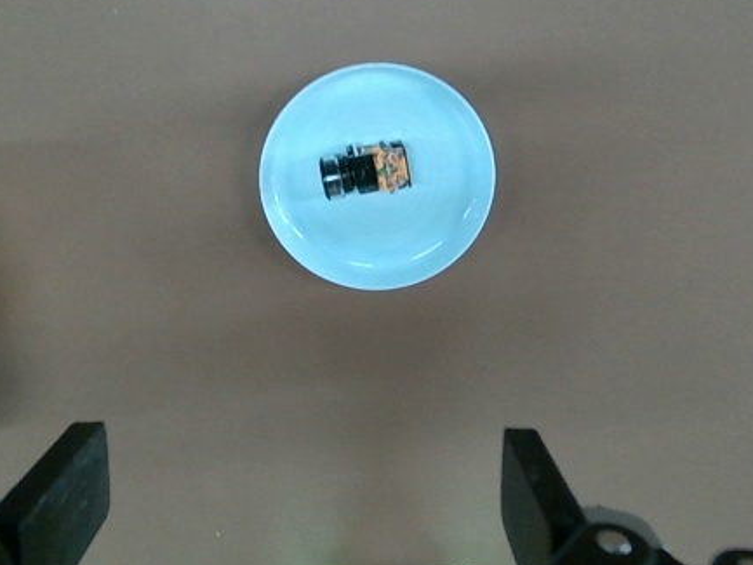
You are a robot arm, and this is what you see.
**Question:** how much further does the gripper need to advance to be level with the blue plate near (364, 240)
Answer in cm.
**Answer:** Still 39.5 centimeters.

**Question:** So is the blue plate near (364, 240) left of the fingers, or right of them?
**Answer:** The answer is right.

